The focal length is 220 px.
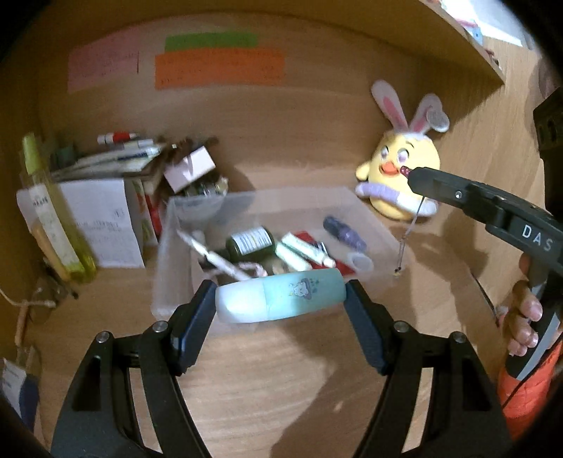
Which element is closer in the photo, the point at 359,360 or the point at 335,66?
the point at 359,360

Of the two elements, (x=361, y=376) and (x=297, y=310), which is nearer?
(x=297, y=310)

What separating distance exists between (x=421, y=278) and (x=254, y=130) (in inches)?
14.51

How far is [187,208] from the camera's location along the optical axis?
264 mm

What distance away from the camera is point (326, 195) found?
0.319 metres

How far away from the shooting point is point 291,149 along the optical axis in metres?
0.389

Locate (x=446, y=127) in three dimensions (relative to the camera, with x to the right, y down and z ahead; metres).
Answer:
(0.327, -0.199, 0.301)

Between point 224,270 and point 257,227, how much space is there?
105mm

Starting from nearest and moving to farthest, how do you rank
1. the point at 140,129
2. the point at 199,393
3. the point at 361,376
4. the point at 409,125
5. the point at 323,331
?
1. the point at 199,393
2. the point at 361,376
3. the point at 323,331
4. the point at 140,129
5. the point at 409,125

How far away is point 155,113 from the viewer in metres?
0.269

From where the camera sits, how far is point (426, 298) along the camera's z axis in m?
0.254

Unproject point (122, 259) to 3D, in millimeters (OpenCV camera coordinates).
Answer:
(-223, 44, 243)

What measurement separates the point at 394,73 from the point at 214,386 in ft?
1.916

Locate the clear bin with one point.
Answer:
(372,220)

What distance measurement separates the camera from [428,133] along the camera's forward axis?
360mm

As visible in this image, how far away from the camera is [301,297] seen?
0.109 m

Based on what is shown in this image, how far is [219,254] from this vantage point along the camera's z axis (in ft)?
0.803

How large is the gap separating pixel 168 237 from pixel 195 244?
38mm
